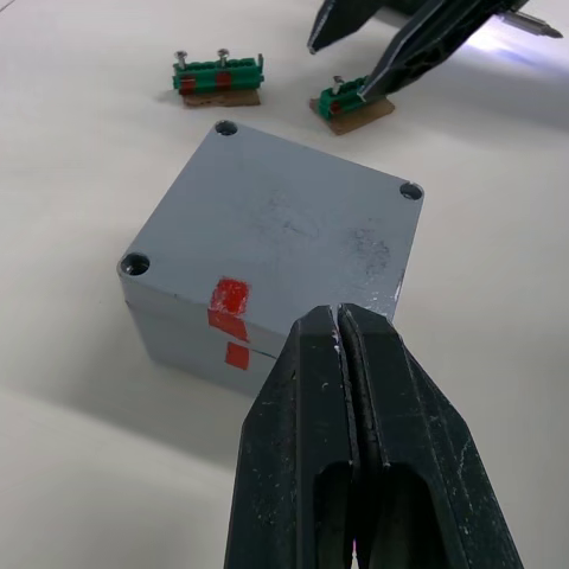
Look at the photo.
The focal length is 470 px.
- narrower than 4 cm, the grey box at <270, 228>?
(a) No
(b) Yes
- a
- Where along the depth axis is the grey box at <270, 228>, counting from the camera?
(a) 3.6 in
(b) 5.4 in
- b
